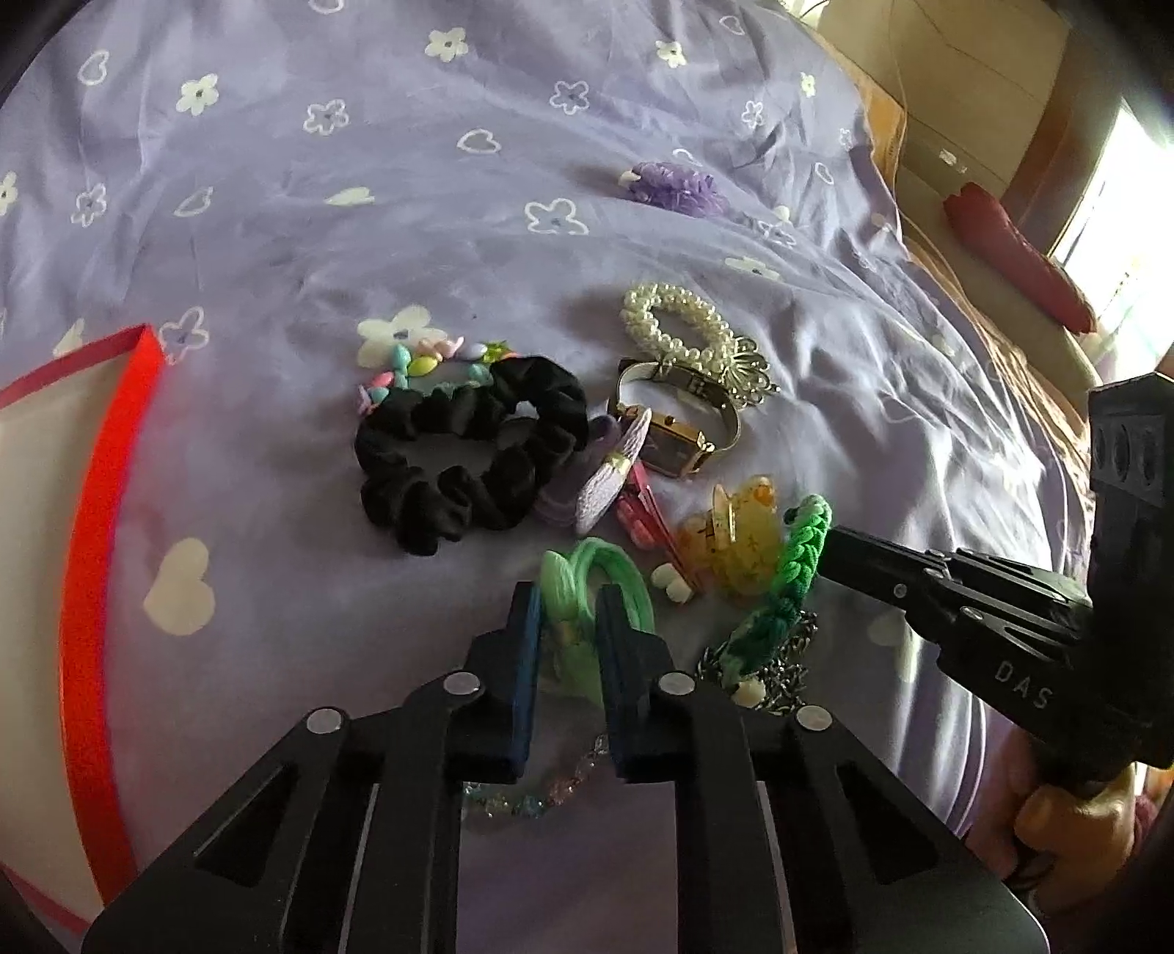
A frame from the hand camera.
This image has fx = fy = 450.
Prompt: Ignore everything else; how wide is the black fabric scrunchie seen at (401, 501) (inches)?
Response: Something like 2.0 inches.

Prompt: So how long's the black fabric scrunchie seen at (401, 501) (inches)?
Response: Roughly 3.1 inches at its longest.

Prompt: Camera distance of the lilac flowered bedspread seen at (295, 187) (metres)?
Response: Estimated at 0.235 metres.

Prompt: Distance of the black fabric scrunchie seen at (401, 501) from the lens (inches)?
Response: About 5.2 inches from the camera.

